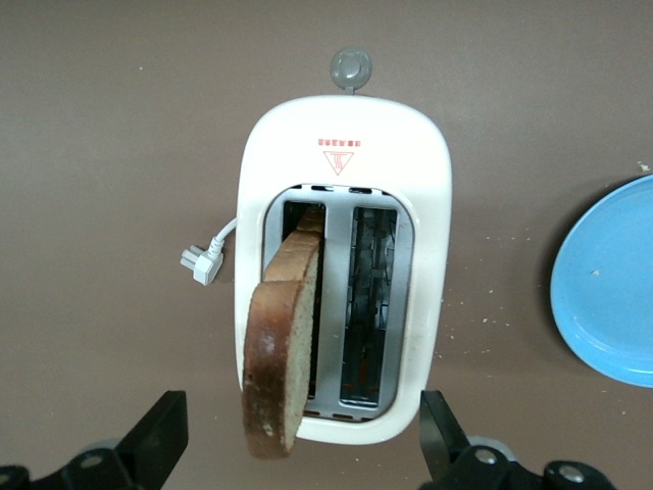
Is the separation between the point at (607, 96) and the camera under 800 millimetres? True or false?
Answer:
True
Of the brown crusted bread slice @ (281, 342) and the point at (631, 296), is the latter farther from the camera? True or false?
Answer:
True
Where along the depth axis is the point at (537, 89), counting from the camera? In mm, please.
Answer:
Depth: 344 millimetres.
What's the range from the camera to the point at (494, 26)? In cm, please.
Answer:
Looks like 33.8 centimetres.
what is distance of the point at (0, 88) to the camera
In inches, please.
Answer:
I'd say 15.8 inches.
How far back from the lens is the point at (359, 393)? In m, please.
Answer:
Somewhere near 0.258 metres.
